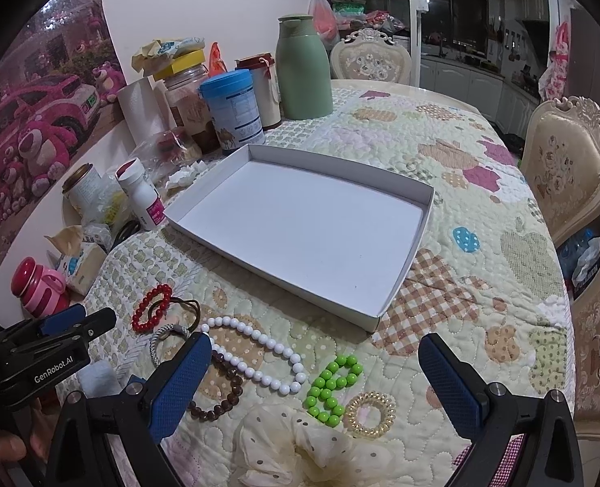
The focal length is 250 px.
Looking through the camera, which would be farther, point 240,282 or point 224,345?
point 240,282

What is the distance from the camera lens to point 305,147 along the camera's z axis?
18.38 inches

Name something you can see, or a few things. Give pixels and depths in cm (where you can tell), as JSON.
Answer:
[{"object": "white bead strand", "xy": [255, 351]}, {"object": "white tray", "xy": [308, 227], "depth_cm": 31.4}, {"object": "green bead bracelet", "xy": [332, 385]}]

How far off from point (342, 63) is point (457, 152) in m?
1.213

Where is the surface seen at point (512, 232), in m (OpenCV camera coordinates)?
(0.308, -0.024, 0.267)

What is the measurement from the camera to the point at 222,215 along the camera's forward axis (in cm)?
36.0

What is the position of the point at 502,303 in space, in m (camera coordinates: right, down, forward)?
(0.227, 0.063, 0.205)

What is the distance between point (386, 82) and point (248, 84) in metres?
0.703

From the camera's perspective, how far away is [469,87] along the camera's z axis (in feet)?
7.180

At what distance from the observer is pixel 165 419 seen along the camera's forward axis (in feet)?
0.196

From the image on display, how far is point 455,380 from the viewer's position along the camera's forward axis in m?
0.067

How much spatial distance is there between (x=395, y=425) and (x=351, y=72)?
64.56 inches

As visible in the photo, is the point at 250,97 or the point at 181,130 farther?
the point at 181,130

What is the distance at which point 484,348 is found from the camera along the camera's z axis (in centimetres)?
18.1

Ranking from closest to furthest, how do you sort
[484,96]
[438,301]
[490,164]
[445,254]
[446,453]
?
[446,453], [438,301], [445,254], [490,164], [484,96]

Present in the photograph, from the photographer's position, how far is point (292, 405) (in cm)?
18.4

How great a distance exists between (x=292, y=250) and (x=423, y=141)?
1.236ft

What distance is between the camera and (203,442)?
6.46 inches
